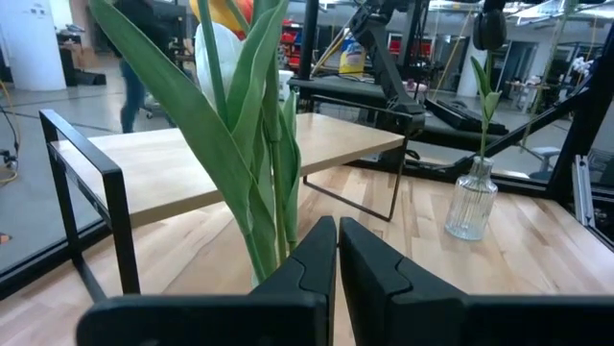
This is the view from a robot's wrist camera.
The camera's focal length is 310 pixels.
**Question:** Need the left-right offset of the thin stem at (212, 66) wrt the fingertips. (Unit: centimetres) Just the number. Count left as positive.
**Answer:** 5.0

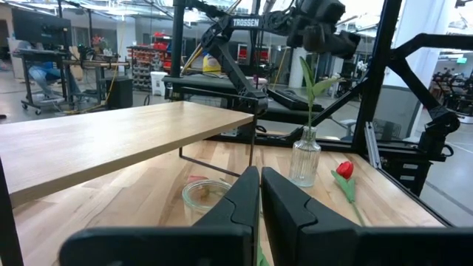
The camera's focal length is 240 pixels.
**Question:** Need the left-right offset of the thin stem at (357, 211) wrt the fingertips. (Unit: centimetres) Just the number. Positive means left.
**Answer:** -21.8

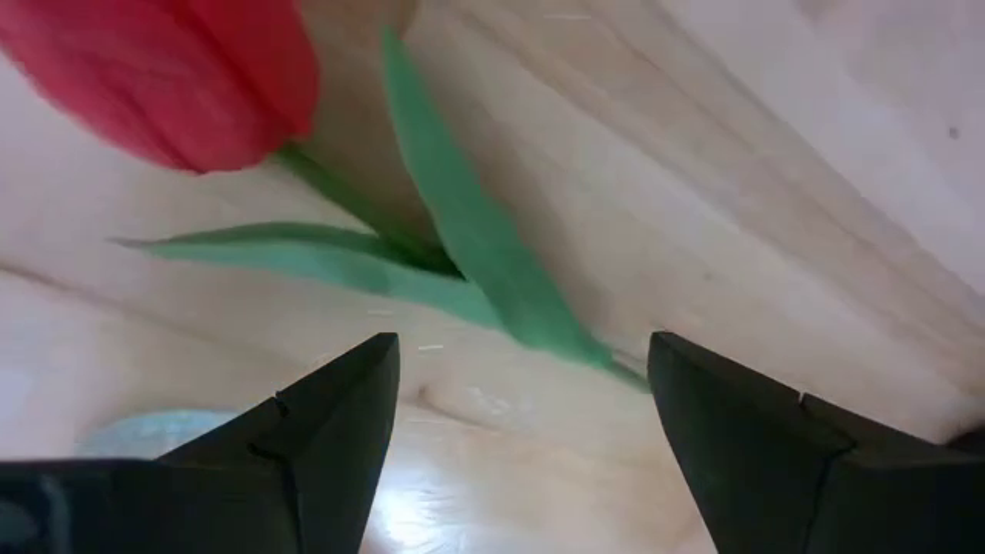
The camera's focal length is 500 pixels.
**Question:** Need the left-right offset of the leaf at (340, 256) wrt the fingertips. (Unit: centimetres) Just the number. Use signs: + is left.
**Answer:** 4.3

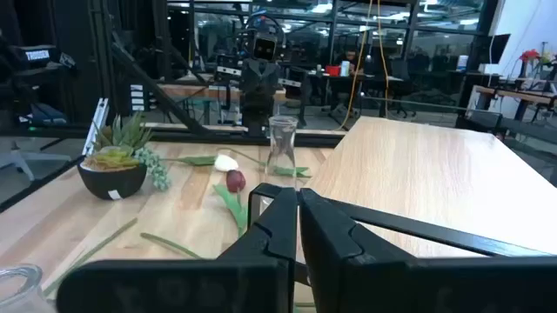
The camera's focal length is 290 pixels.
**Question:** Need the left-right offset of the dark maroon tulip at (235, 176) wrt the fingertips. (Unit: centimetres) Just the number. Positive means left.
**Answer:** 8.6

